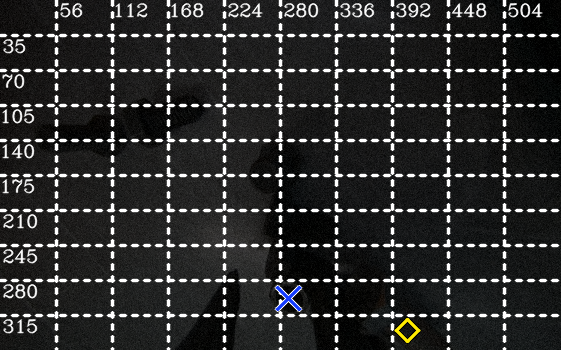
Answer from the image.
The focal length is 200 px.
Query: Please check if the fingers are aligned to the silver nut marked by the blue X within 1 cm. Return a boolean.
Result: False
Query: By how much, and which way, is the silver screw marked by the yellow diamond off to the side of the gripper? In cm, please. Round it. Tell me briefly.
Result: Best guess: 6 cm right.
